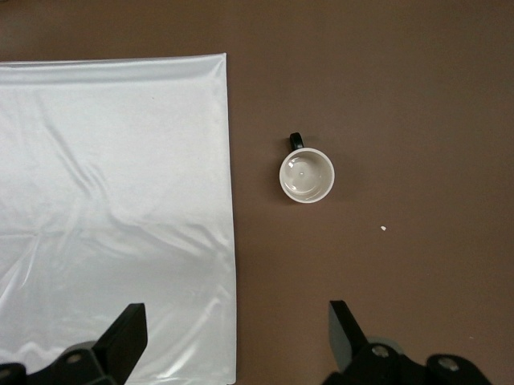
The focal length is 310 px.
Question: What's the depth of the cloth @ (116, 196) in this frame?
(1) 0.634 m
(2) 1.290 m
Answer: 1

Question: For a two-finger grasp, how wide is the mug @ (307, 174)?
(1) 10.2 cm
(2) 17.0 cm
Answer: 1

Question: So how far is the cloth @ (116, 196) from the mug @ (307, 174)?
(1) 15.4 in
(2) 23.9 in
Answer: 1

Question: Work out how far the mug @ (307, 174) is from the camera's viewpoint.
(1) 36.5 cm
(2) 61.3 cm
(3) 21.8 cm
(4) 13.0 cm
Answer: 2

